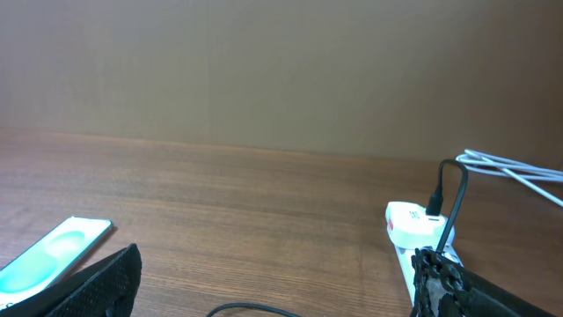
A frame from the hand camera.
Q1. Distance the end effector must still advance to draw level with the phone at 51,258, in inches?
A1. 6.8

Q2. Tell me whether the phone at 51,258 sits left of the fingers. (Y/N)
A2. Y.

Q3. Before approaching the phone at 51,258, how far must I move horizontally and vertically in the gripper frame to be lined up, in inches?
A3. left 10.3, down 6.7

